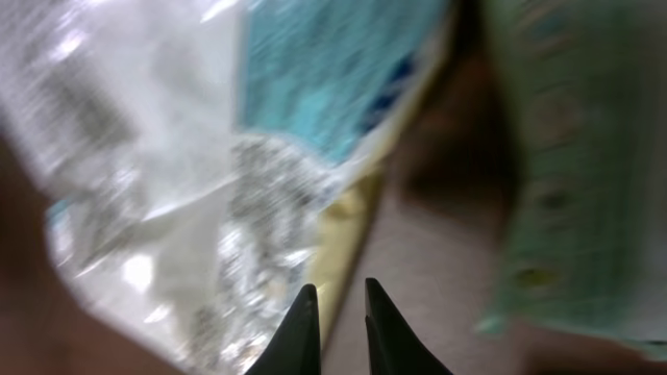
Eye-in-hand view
1. does the camera sit more than 0.057 metres from point (562, 192)
Answer in JSON.
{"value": true}
2. Estimate the camera's range to point (340, 269). [meters] Answer in JSON.
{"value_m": 0.12}
3. depth check: point (78, 74) vs point (220, 324), which is farther
Answer in JSON.
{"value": "point (78, 74)"}
4. Report the depth value at point (551, 290). [meters] Answer in JSON.
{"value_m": 0.09}
5. distance point (220, 324) and point (171, 41)
[meters] Answer in JSON.
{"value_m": 0.12}
6. How much distance separates the camera from point (196, 70) (meters)? Answer in JSON.
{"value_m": 0.14}
7. Depth estimate for point (171, 41), please. [meters] Answer in JSON.
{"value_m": 0.15}
